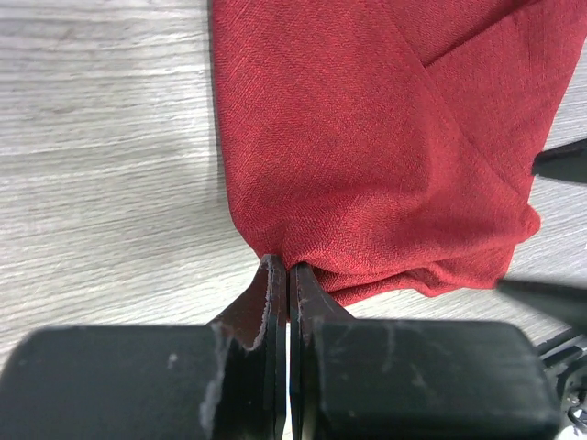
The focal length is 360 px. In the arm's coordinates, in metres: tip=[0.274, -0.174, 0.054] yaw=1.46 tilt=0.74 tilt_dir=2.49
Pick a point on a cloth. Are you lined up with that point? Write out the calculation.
Cloth: at (383, 126)
Going straight down, the gripper lands at: (269, 252)
Offset right in the image ≈ 0.073 m
Offset up in the image ≈ 0.057 m
Image right, in the arm's axes = (cos(yaw), sin(yaw)) = (cos(1.46), sin(1.46)) = (0.111, 0.994)
Image up, in the arm's axes = (-sin(yaw), cos(yaw)) = (-0.994, 0.111)
Move = offset right · image right + offset up · image up = 0.073 · (0.111, 0.994) + 0.057 · (-0.994, 0.111) = (-0.049, 0.079) m
Goal = tip + move = (0.274, -0.174) + (-0.049, 0.079) = (0.225, -0.095) m
Length of the move = √((-0.049)² + 0.079²) = 0.093 m
Lined up (within 0.02 m)? 0.093 ≥ 0.02, so no
